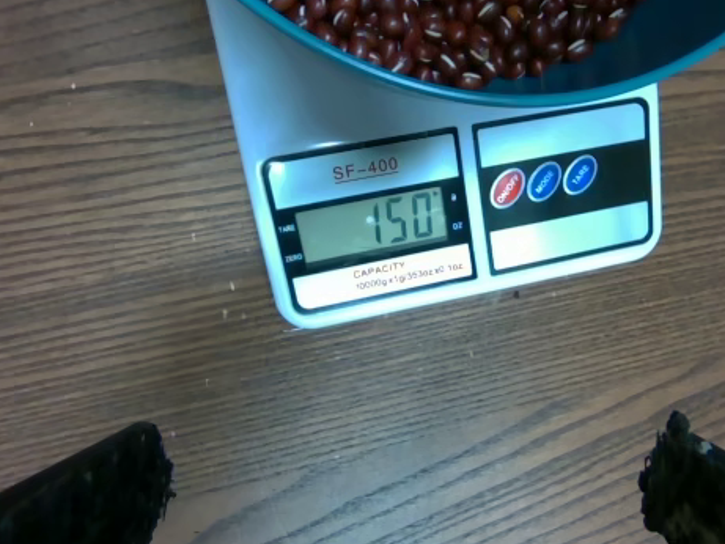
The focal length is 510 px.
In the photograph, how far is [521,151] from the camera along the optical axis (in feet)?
0.594

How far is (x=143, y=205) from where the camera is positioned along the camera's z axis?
0.196 meters

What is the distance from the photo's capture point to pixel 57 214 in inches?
7.69

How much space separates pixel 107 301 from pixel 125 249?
20 millimetres

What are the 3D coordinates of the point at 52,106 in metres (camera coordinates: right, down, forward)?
(-0.108, -0.058, 0.191)

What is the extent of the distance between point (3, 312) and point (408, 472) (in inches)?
6.47

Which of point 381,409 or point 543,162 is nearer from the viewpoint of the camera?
point 543,162

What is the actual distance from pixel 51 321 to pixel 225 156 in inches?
3.46

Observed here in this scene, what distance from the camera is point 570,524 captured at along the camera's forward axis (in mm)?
221

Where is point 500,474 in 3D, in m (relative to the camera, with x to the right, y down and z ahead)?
(0.061, 0.088, 0.217)

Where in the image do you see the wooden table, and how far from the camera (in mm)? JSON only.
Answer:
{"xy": [71, 225], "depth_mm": 196}

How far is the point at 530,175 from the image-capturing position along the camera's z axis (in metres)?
0.183

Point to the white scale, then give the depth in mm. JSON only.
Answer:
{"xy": [370, 225], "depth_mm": 184}

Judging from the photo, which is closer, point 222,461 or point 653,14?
point 653,14

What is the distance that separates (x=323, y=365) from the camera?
20.7 cm

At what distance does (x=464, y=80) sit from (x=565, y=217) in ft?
0.257

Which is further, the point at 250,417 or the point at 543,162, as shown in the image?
the point at 250,417

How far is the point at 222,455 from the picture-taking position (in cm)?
20.9

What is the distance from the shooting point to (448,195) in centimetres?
18.3
